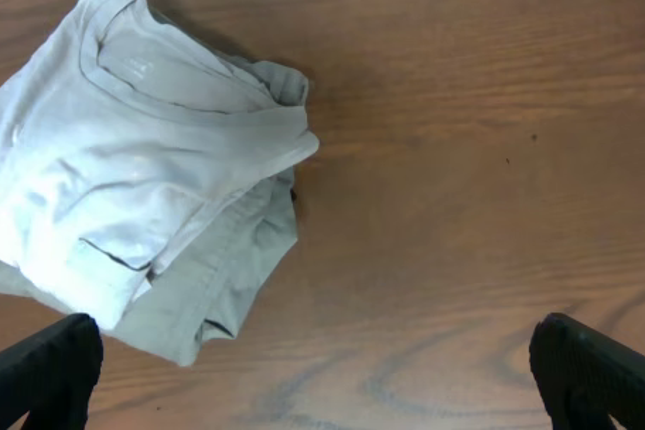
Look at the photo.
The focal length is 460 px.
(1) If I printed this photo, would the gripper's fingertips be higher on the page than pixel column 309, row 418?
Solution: yes
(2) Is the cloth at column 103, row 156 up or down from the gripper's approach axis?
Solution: down
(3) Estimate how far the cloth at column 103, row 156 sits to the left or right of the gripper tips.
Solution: 14.3 centimeters left
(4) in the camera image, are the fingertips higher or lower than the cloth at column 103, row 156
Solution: lower
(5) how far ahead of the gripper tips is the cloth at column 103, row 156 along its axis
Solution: 21.0 centimeters
